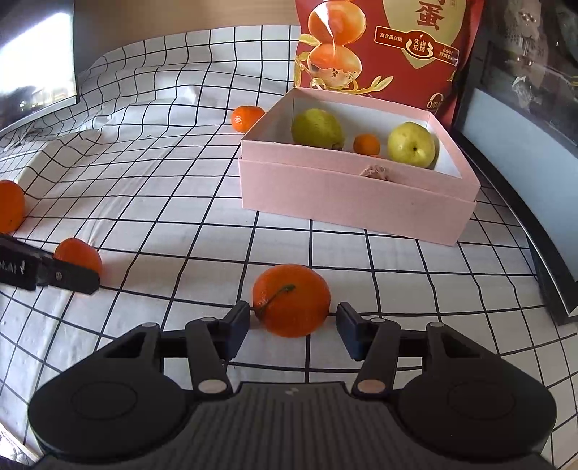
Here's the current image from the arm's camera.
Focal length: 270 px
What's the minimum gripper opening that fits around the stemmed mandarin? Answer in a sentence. My estimate is 0.040 m.
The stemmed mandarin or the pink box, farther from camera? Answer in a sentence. That's the pink box.
